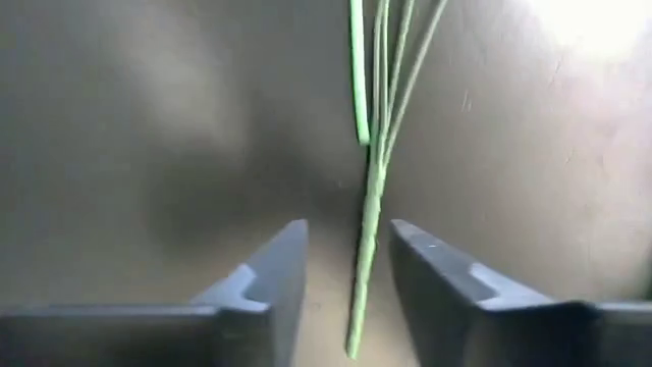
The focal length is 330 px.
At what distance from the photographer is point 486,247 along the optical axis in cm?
16.2

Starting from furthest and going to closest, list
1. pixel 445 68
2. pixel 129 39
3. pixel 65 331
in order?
pixel 445 68
pixel 129 39
pixel 65 331

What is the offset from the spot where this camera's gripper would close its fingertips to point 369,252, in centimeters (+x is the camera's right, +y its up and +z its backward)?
(0.9, -1.3, -3.7)

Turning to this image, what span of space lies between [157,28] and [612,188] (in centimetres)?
22.8

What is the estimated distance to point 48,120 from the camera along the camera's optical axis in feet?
0.418

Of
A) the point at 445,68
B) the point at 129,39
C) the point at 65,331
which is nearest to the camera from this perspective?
the point at 65,331

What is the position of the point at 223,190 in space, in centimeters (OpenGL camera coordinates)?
(-4.2, -0.4, -14.0)

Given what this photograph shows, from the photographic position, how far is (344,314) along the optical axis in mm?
154

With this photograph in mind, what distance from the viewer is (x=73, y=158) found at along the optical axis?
13.0 centimetres

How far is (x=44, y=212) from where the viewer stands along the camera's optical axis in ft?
0.431

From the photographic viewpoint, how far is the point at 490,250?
0.163 meters

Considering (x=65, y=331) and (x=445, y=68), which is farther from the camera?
(x=445, y=68)

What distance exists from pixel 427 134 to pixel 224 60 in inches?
3.70

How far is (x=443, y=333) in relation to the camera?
7.0 centimetres

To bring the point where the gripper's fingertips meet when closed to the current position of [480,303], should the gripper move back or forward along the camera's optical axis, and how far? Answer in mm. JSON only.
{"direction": "back", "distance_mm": 51}

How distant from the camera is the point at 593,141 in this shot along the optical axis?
0.546ft

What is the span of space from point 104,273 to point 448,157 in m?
0.159

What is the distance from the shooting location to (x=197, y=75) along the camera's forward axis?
5.27 inches

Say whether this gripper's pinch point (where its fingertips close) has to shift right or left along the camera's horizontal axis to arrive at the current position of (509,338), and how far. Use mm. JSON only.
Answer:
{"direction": "right", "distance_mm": 17}

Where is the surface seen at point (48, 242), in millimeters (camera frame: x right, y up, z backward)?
(-111, -25, -133)

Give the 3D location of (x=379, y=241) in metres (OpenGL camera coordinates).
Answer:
(0.025, -0.027, -0.150)

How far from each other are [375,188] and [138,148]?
0.099 metres

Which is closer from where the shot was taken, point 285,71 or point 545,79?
point 285,71

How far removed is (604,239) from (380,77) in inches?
5.75

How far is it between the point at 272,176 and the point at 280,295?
0.081 meters

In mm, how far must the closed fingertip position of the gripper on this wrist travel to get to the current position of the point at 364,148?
52

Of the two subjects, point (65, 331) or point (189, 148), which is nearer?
point (65, 331)
